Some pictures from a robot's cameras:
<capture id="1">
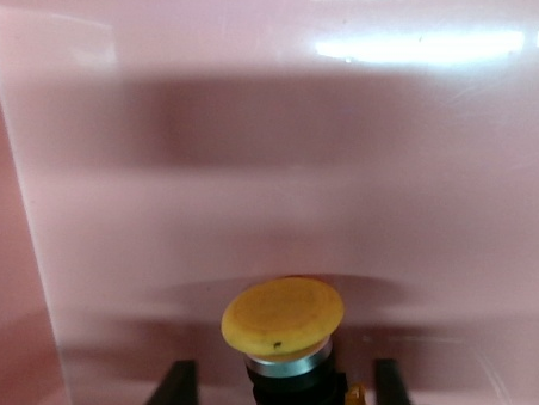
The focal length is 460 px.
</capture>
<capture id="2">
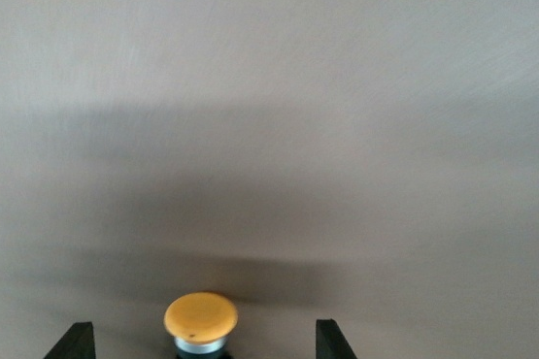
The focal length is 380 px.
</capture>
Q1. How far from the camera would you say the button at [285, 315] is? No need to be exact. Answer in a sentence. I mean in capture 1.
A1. The camera's distance to the button at [285, 315] comes out to 150 mm.

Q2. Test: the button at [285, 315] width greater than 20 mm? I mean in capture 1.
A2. Yes

